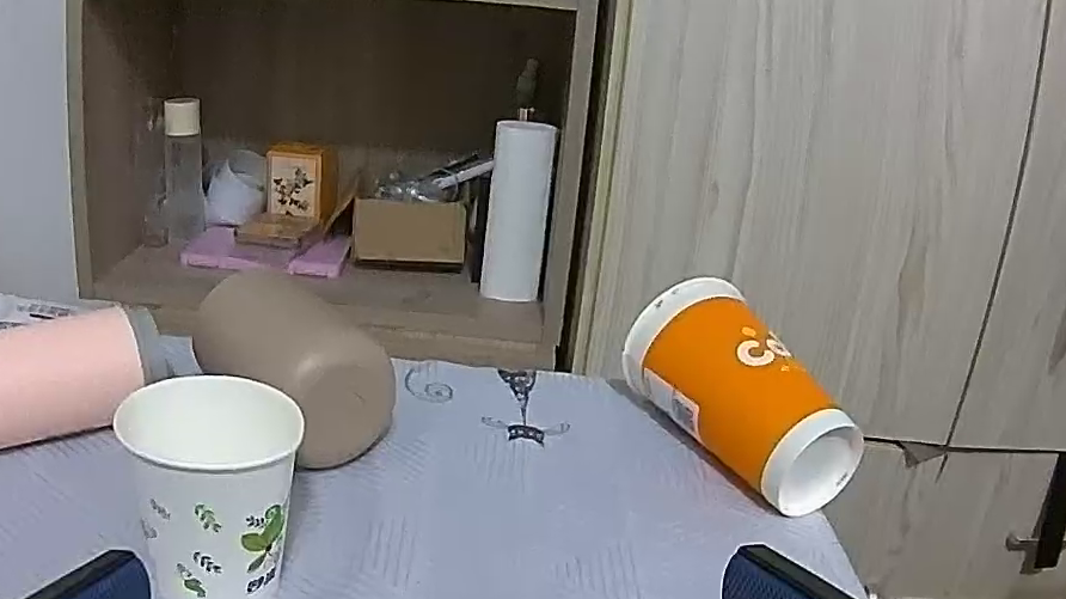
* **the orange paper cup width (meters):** 0.07
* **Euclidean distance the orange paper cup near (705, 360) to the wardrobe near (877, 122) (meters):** 0.36
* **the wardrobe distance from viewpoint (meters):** 0.66
